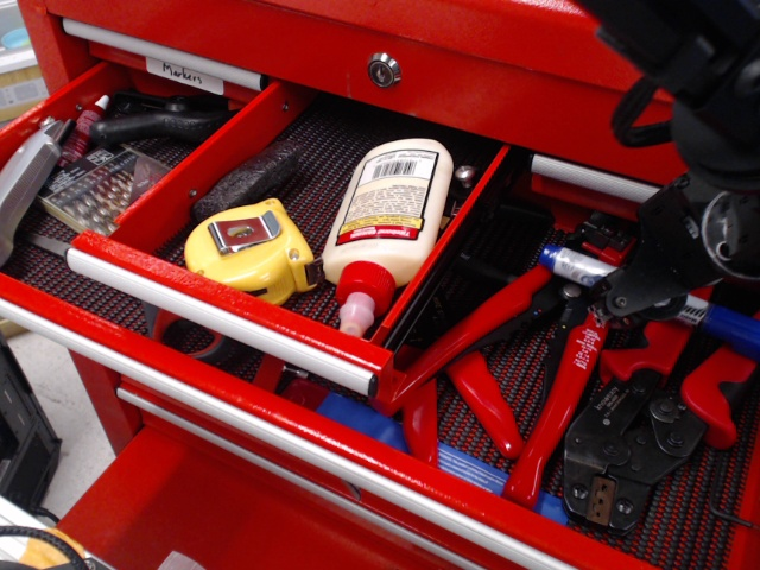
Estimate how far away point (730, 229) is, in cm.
29.0
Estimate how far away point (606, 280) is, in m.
0.355
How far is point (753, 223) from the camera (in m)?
0.273
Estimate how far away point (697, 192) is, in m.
0.302
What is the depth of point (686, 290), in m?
0.339
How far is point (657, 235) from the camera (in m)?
0.339
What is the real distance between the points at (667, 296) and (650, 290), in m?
0.009
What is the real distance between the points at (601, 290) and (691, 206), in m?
0.075
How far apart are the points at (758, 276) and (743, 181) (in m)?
0.124
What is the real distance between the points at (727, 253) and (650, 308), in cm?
6.9
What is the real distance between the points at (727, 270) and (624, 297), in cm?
5.3
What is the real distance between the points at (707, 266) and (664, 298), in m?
0.041
